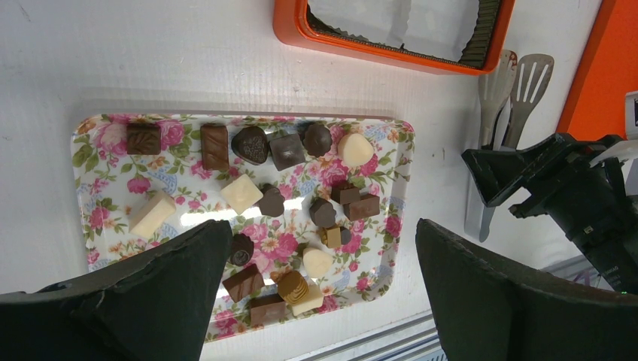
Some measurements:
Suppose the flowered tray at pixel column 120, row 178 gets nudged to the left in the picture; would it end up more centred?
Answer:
no
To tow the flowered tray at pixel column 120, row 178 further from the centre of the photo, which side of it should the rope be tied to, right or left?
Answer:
left
